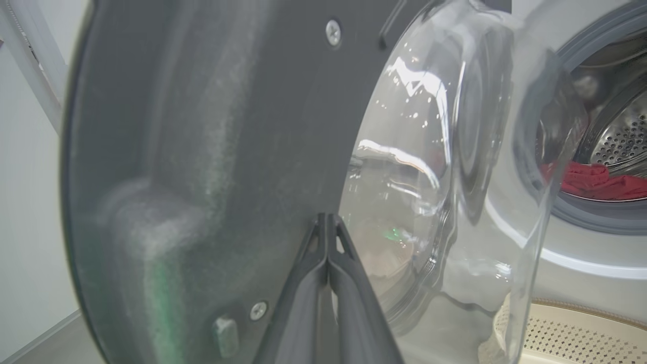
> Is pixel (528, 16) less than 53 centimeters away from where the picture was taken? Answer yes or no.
yes
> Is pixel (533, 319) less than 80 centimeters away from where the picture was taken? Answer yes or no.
yes
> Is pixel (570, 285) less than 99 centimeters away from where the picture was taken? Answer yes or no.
yes
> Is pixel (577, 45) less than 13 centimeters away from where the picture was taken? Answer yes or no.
no
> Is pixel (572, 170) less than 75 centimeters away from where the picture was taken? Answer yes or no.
yes
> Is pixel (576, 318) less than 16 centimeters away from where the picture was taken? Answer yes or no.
no
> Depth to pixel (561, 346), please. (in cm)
42.7 centimeters
